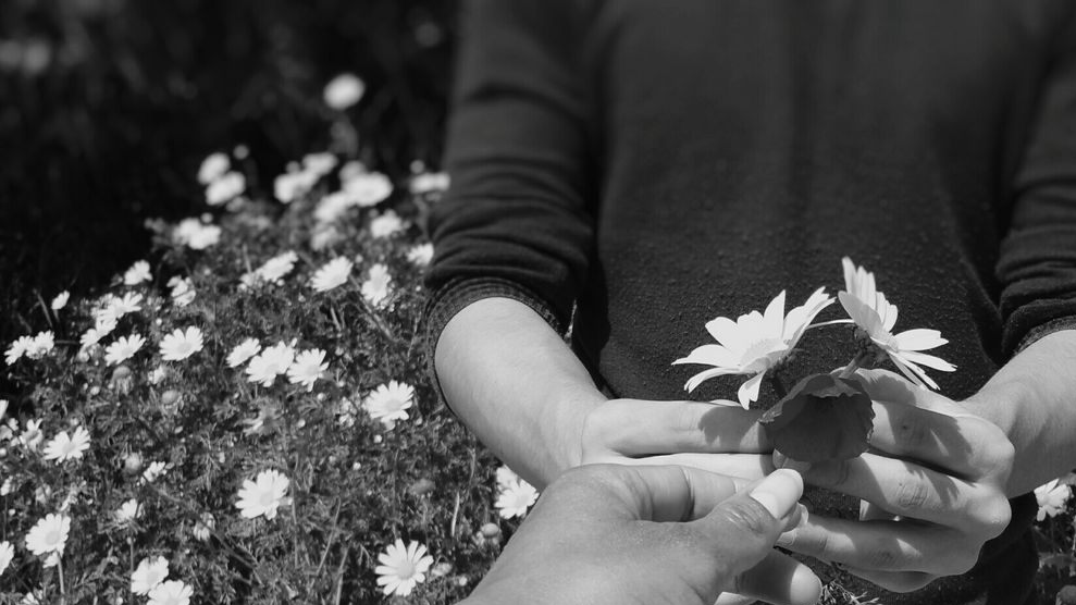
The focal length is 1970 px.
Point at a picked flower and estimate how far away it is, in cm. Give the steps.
Pixel: (754, 343)
Edges: (685, 385), (830, 297)
Apparent size = √((830 − 685)² + (385 − 297)²) = 170 px
Actual size ≈ 8.0 cm
Distance from the camera = focal length × actual size / apparent size = 1970 × 8.0 / 170 = 92.7 cm
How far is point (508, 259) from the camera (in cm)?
113.8
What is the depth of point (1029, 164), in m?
1.193
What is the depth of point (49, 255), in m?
1.397
